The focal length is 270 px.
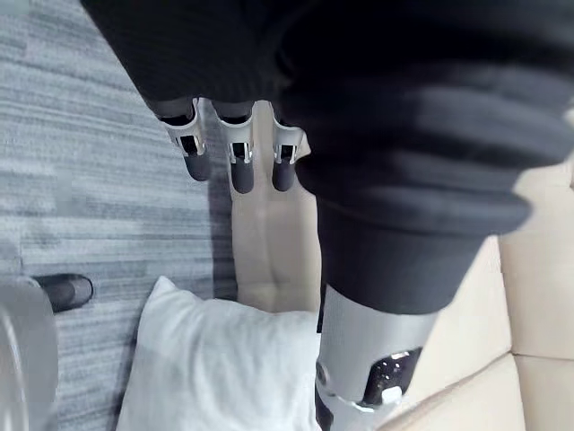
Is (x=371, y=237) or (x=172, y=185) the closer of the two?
(x=371, y=237)

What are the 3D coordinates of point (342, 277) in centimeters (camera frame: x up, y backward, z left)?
(-1.4, -6.9, -1.2)

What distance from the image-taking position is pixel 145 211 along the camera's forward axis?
0.57 m

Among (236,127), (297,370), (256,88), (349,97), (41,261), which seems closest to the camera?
(349,97)

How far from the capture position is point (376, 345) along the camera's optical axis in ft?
0.22

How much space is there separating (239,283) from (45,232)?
368 millimetres

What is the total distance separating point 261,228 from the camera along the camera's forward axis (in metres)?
0.58

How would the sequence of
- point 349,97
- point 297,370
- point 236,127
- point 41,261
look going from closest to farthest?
point 349,97
point 236,127
point 297,370
point 41,261

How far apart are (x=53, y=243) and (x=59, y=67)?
13.47 inches

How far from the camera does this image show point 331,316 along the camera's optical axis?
0.08 m

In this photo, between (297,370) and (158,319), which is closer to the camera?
(297,370)

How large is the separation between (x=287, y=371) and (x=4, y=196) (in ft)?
1.82

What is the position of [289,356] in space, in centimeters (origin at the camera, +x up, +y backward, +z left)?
(-16.5, -33.9, 0.6)

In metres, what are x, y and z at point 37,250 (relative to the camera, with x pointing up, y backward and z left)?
(-0.047, -0.476, 0.452)

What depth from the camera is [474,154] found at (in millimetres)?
53

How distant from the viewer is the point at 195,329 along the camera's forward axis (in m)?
0.44

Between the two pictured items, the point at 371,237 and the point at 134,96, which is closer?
the point at 371,237

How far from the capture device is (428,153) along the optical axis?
0.06m

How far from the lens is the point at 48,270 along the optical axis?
47.9 cm

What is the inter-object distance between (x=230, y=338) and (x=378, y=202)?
0.39 m

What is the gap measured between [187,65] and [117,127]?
620mm

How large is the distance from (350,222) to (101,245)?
60.2cm

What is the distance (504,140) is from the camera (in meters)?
0.05
